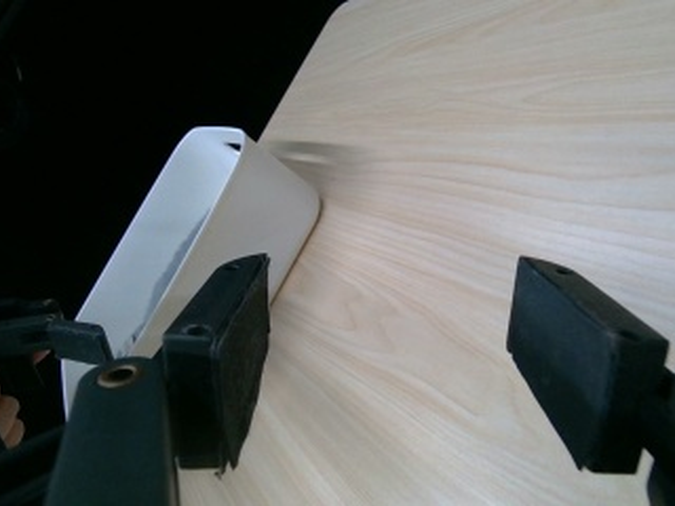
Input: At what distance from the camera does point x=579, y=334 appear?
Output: Looking through the camera, point x=579, y=334 is about 7.5 cm away.
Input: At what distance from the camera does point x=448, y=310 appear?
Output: Looking through the camera, point x=448, y=310 is about 26.7 cm away.
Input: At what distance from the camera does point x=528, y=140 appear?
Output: Looking through the camera, point x=528, y=140 is about 27.8 cm away.
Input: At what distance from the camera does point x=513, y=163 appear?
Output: Looking through the camera, point x=513, y=163 is about 27.9 cm away.
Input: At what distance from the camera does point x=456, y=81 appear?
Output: Looking through the camera, point x=456, y=81 is about 35.7 cm away.
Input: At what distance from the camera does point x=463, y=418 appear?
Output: Looking through the camera, point x=463, y=418 is about 23.2 cm away.
